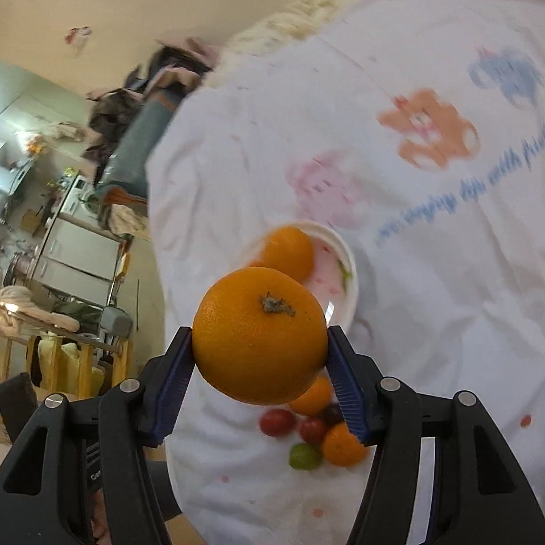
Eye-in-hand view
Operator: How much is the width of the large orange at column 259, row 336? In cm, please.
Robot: about 5.4cm
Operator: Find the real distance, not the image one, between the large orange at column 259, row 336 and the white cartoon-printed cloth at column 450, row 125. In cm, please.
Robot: about 31.6cm
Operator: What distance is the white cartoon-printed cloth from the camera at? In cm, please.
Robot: about 23.1cm
